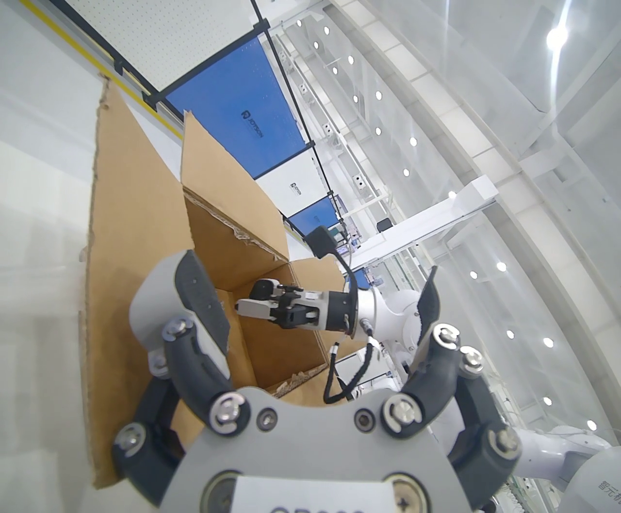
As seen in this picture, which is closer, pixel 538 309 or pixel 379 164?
pixel 538 309

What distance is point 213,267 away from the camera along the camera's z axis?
42.1 cm

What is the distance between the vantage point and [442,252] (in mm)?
6625

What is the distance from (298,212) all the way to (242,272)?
12.725ft

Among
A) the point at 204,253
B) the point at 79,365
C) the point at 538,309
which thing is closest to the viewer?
the point at 79,365

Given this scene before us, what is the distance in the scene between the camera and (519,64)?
11.537 ft

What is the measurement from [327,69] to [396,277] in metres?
7.132

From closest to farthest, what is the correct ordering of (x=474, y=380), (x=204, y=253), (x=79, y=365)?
(x=474, y=380) < (x=79, y=365) < (x=204, y=253)

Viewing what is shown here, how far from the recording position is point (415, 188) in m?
6.472

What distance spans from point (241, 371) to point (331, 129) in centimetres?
782.4

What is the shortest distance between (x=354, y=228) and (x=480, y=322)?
4177 mm

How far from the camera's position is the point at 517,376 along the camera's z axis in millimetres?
5535

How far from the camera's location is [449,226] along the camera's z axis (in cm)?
510.0

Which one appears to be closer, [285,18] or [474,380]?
[474,380]

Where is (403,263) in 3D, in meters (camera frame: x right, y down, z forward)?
(2.664, 0.207, 7.066)

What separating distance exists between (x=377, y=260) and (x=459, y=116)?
3.614 m

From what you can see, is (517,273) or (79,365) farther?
(517,273)

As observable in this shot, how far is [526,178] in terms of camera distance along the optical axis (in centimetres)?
438.6

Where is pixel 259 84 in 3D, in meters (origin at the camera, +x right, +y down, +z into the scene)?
(-0.530, -1.577, 2.070)

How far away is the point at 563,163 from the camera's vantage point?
3.758 metres

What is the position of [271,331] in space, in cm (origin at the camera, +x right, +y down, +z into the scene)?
(-9.7, 16.3, 50.2)

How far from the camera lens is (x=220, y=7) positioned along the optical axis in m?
1.492

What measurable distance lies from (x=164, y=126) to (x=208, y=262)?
2174 mm
